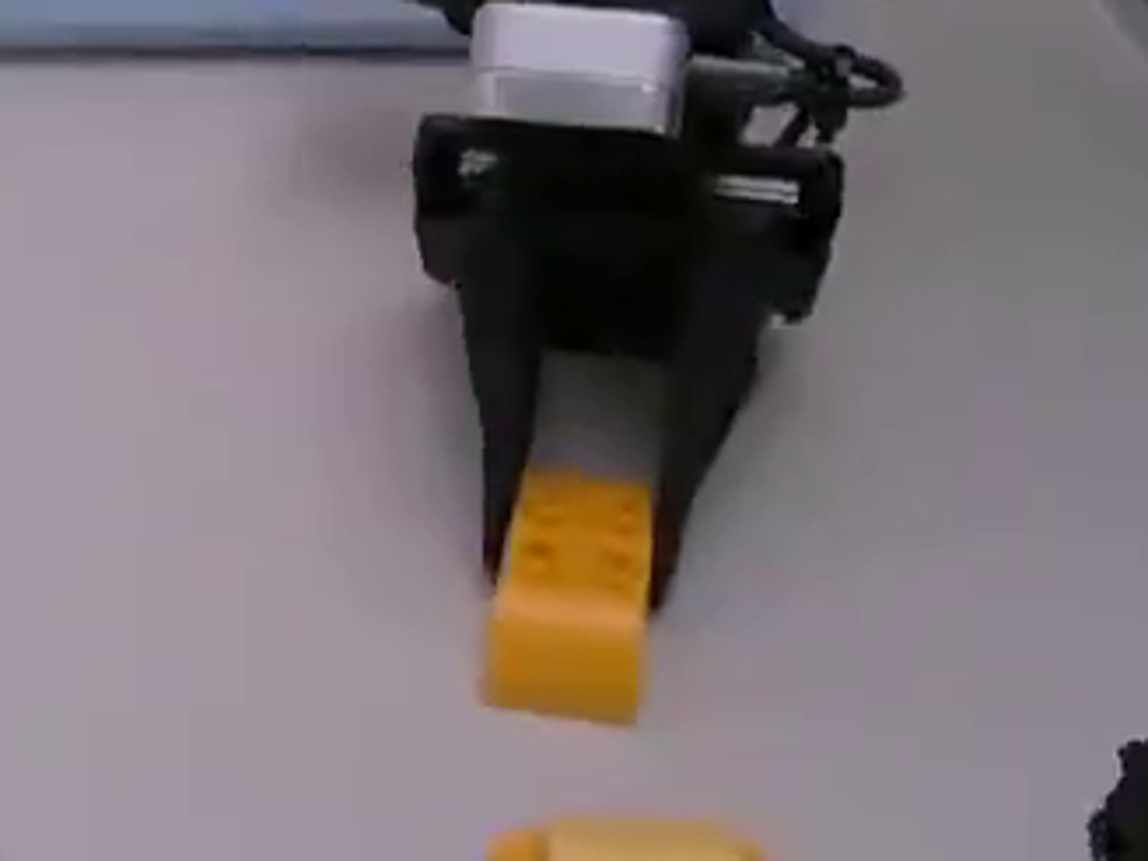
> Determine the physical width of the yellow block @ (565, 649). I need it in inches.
The yellow block @ (565, 649) measures 1.2in across.
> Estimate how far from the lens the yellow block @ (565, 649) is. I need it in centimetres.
Seen from the camera, the yellow block @ (565, 649) lies at a depth of 28.4cm.
